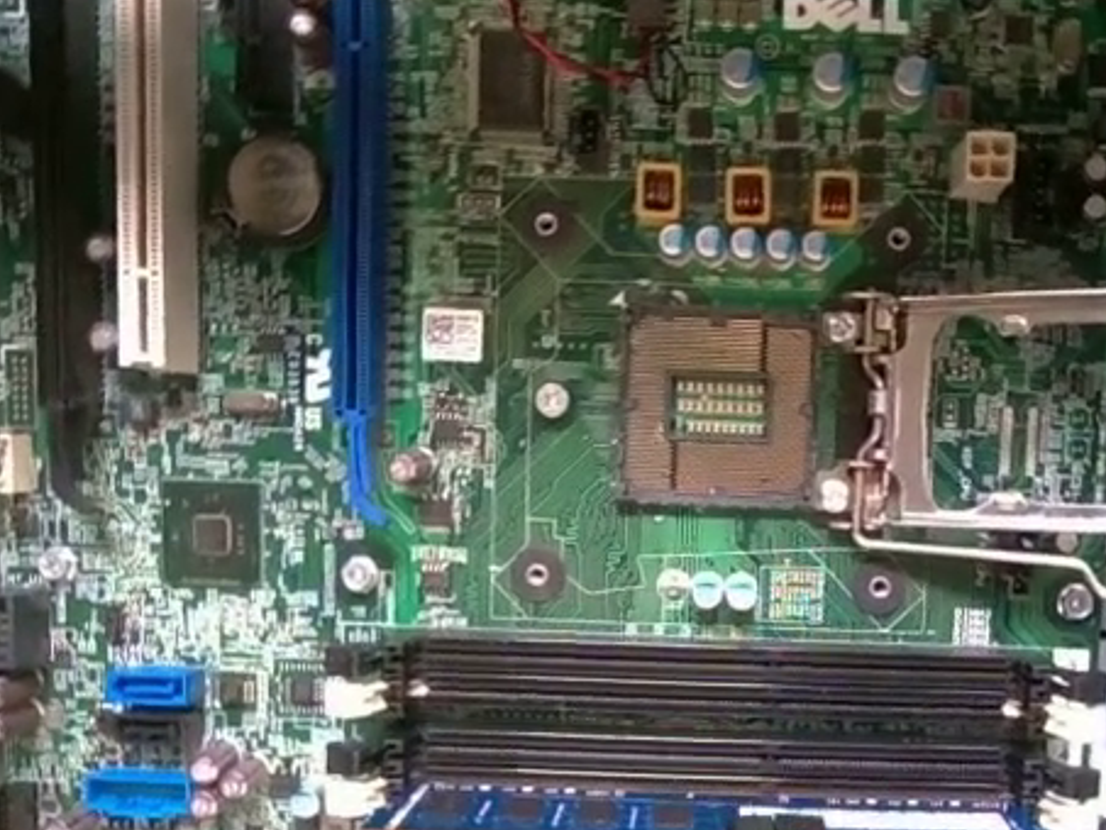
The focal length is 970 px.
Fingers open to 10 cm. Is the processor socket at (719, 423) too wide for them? no
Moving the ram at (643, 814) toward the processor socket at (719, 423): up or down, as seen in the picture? up
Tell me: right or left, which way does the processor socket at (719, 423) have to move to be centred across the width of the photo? left
